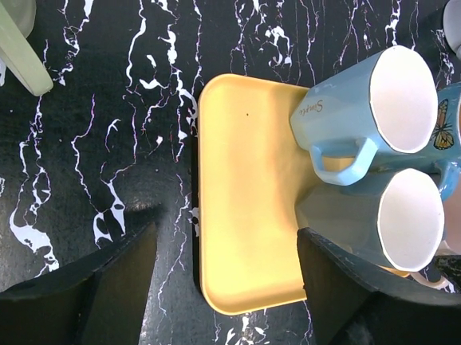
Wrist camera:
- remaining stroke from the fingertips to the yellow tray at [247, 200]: 4.3 inches.
